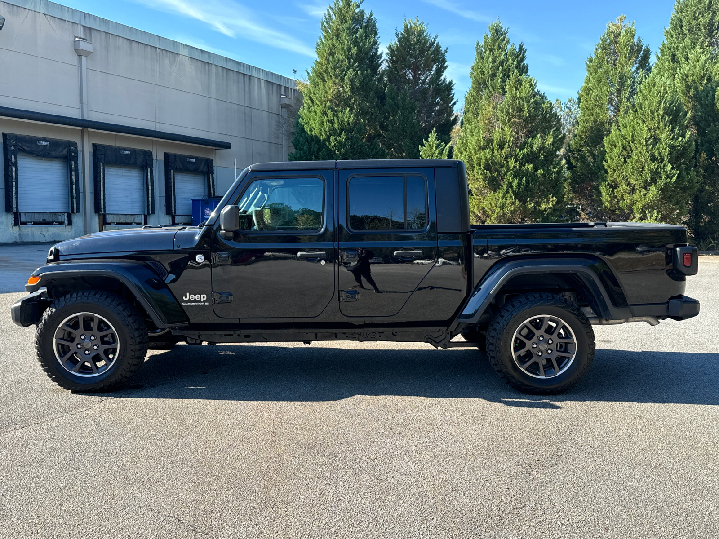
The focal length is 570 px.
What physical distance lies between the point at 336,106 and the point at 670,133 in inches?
538

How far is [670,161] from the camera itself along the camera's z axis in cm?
1788

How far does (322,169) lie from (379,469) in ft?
8.76

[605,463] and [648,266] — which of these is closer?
[605,463]

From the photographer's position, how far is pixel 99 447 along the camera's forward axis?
3.71 m

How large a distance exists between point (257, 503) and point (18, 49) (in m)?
24.9

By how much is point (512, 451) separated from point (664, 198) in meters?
17.1

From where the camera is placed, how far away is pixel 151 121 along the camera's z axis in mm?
26453

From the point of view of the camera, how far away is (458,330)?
505cm

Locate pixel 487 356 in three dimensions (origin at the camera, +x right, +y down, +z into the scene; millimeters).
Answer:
(1258, 860, 5562)

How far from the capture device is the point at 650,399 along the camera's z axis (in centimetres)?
468

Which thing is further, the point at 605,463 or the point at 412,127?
the point at 412,127

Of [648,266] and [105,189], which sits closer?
[648,266]

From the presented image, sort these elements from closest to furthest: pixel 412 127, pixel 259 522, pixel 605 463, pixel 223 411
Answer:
pixel 259 522, pixel 605 463, pixel 223 411, pixel 412 127

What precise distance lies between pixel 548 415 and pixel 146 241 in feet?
11.9

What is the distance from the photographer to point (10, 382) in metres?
5.15

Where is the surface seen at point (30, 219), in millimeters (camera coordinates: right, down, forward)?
(-13142, -2000, 22562)

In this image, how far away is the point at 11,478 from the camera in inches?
129

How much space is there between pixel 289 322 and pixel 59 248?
215 centimetres

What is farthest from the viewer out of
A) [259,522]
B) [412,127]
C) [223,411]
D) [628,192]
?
[412,127]

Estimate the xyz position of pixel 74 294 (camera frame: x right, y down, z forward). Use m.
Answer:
(-2.49, 0.22, 4.95)

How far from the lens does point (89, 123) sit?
23.2 m

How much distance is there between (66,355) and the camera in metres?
4.90
